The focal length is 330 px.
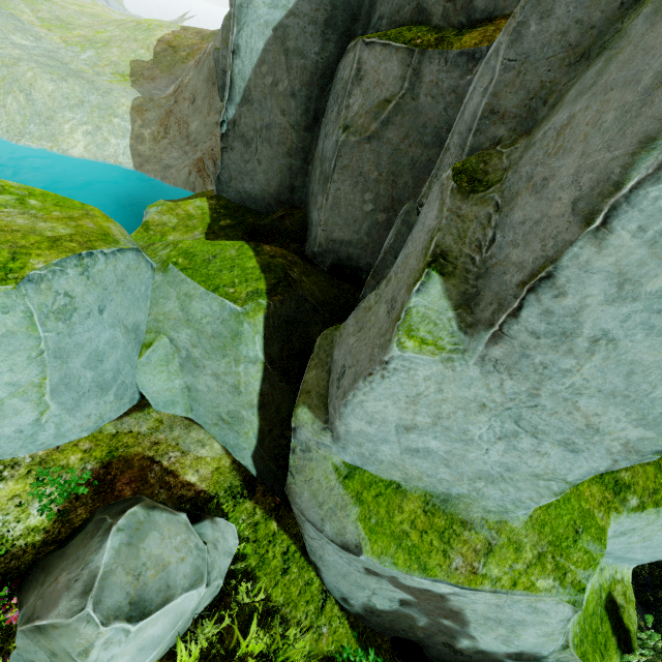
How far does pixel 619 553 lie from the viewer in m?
3.53

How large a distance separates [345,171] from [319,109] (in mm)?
1902

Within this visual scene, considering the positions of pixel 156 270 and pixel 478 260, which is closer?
pixel 478 260

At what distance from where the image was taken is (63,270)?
10.3 feet

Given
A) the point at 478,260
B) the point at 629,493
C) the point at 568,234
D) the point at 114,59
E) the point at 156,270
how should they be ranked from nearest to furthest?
1. the point at 568,234
2. the point at 478,260
3. the point at 629,493
4. the point at 156,270
5. the point at 114,59

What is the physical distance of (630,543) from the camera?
11.1 ft

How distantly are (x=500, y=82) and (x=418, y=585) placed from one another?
4.21 meters

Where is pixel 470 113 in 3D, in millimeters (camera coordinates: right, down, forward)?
(1119, -1751, 2662)

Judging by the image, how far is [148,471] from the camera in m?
3.91

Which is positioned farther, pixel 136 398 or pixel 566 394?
pixel 136 398

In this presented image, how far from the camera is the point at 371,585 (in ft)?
11.4

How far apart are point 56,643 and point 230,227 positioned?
7153 millimetres

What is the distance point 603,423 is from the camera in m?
2.23

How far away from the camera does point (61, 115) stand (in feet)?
79.2

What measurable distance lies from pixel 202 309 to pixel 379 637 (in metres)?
4.49

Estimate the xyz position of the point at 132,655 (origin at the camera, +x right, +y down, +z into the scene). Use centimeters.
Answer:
(-138, 227, 231)

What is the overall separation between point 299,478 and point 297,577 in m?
1.30

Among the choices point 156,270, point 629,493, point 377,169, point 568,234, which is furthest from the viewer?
point 377,169

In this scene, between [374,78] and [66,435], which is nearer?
[66,435]

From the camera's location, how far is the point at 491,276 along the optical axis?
2.26 meters

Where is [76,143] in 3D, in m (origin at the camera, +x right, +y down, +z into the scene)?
(-18.48, -13.60, 23.98)

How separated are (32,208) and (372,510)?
4.85m

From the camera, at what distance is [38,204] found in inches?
150
